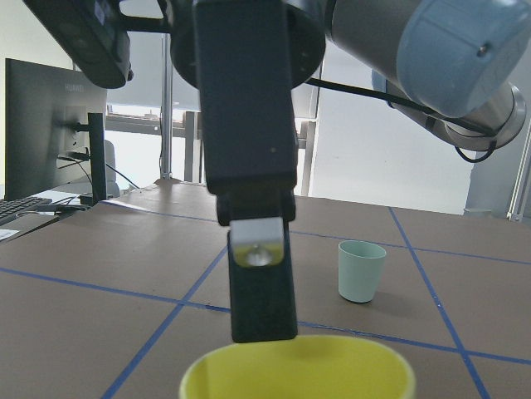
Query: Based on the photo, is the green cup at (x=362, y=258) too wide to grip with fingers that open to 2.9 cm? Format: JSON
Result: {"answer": true}
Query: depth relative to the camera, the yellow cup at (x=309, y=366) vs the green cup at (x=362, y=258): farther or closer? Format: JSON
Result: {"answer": "closer"}
